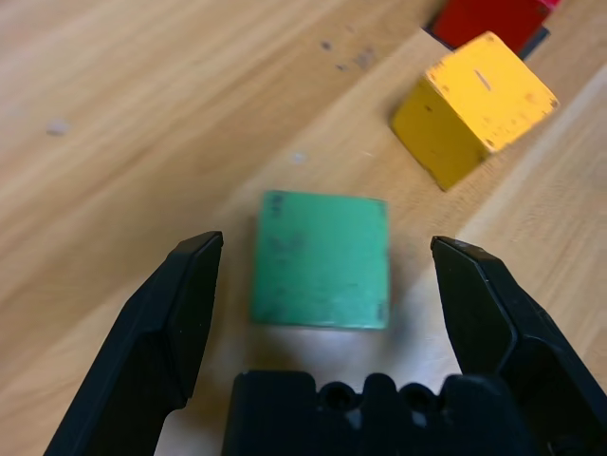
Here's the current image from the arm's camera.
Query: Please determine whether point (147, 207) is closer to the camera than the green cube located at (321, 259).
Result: no
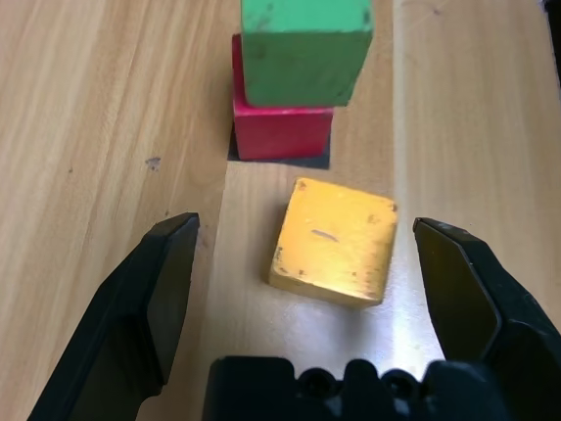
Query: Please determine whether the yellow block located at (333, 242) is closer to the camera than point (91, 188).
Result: yes
